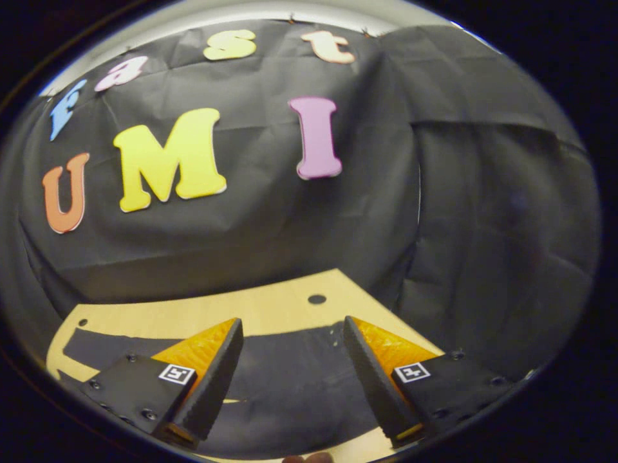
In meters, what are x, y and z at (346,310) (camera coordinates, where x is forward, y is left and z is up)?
(0.513, -0.104, -0.237)

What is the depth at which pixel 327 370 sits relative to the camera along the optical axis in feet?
1.010

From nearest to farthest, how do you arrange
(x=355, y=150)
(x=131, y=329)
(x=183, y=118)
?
(x=131, y=329), (x=183, y=118), (x=355, y=150)

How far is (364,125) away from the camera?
2.318ft

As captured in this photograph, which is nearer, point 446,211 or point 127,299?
point 127,299

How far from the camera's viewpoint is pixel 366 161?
0.750 metres

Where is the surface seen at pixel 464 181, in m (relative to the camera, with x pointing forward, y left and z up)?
(0.776, -0.759, 0.279)

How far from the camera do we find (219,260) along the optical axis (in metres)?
0.630

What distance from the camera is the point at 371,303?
0.530 m

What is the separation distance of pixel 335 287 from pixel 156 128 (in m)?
0.823

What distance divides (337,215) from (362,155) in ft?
0.943

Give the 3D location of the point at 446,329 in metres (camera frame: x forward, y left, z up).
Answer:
(0.819, -0.753, -0.581)

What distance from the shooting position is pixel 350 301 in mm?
548

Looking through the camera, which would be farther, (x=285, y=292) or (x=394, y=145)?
(x=394, y=145)

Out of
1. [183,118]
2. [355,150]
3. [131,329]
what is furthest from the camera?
[355,150]

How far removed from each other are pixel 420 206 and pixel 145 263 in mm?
1158

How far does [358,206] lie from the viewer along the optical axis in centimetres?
78.8

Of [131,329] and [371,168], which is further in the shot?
[371,168]

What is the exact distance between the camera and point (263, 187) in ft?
2.035

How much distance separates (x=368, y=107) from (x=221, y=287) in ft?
3.185

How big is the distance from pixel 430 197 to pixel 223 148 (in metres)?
0.861

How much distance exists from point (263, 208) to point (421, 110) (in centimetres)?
81.8

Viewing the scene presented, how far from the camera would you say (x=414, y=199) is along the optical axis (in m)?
0.864
